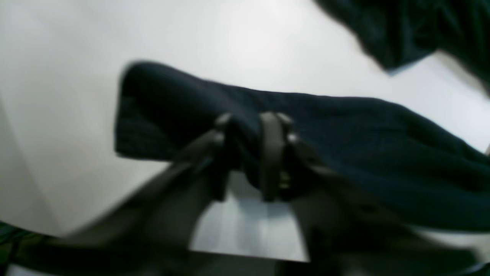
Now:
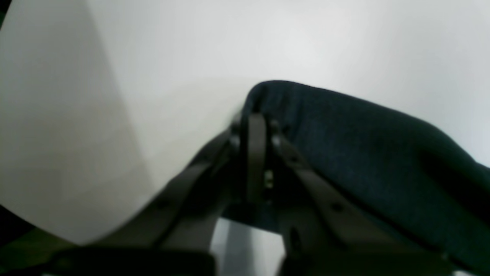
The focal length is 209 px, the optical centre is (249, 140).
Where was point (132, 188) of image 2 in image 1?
[13, 173]
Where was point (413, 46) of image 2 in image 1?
[189, 32]
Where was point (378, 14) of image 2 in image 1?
[160, 18]
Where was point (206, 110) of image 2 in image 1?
[58, 105]
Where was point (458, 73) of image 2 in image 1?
[224, 42]
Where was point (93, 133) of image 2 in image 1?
out of view
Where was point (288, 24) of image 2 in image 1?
[102, 37]
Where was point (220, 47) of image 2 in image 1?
[60, 61]
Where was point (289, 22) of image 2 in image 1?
[103, 36]
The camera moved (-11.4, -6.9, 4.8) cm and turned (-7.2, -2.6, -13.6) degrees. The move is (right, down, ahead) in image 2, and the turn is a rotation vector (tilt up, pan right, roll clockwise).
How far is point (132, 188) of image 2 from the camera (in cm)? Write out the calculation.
Same point in image 1: (13, 173)
Lens distortion: too large to triangulate
Estimated depth ~ 12.7 cm
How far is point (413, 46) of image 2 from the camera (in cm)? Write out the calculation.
Same point in image 1: (189, 32)
Lens distortion: small
Without the rotation = (189, 32) rotated by (7.2, 2.6, 13.6) degrees = (227, -13)
Disparity in x = 227 - 413 = -186 px
Pixels from centre = 227 - 249 = -22 px
Depth = (focal length * move right - pixels from centre * move ahead) / disparity = (209 * (-11.4) - (-22) * 4.8) / (-186) = (-2382.6 - (-105.6)) / (-186) = -2277 / (-186) = 12.2 cm
